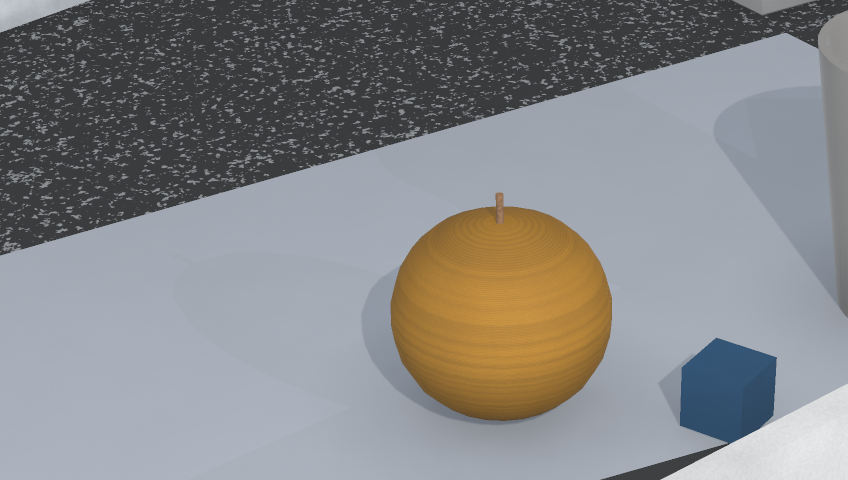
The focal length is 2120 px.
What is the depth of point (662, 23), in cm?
332.0
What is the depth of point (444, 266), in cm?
66.7
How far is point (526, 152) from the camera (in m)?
0.874
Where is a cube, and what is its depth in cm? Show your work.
Location: (727, 391)
Edges: (712, 436), (742, 346)
Apparent size = √((742 − 712)² + (436 − 346)²) = 95 px
Actual size ≈ 3.1 cm
Distance = focal length × actual size / apparent size = 2120 × 3.1 / 95 = 69.2 cm
